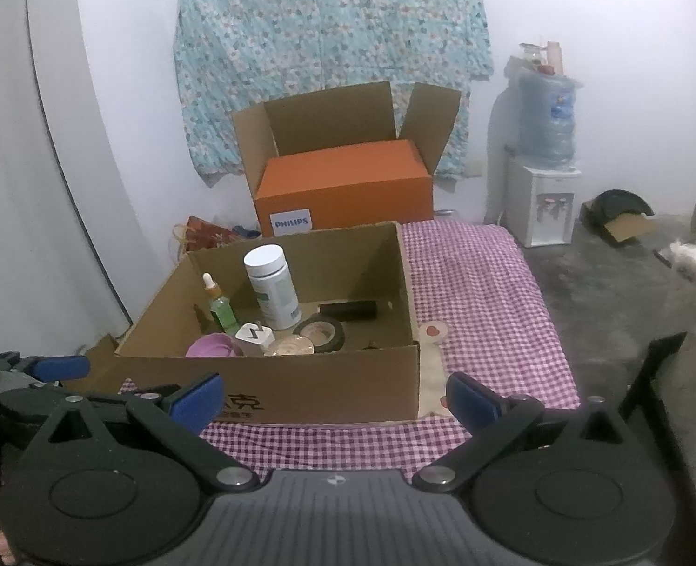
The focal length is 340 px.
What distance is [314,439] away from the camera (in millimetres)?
313

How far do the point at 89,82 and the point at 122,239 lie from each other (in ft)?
1.857

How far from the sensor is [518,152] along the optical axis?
128.9 centimetres

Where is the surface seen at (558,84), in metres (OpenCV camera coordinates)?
(0.784, -0.736, 0.954)

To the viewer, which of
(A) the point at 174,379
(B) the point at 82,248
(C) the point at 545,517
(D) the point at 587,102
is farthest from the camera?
(D) the point at 587,102

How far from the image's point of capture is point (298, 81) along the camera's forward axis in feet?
4.003

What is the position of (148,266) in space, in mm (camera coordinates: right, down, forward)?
(-705, -64, 1083)

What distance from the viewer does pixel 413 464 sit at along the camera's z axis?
27.4cm

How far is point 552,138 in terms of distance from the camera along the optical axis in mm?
1093

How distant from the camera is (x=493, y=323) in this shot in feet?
1.327

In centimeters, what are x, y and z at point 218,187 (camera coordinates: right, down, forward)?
(-59.5, -44.3, 148.6)

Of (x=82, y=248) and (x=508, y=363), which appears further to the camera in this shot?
(x=82, y=248)

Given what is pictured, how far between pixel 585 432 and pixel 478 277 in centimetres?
43.4

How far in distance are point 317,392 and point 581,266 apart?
1352mm

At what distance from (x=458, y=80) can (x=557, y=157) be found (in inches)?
19.75

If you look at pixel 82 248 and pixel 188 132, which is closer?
pixel 82 248

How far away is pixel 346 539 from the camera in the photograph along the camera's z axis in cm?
3.9

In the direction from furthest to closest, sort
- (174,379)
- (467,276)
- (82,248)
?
(82,248)
(467,276)
(174,379)

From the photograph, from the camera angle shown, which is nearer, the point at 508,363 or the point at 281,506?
the point at 281,506

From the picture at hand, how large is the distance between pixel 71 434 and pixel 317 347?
0.345 metres

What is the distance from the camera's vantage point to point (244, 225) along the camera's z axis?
61.91 inches

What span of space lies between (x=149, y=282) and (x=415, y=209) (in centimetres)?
95.9

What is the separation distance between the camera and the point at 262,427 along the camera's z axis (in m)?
0.332
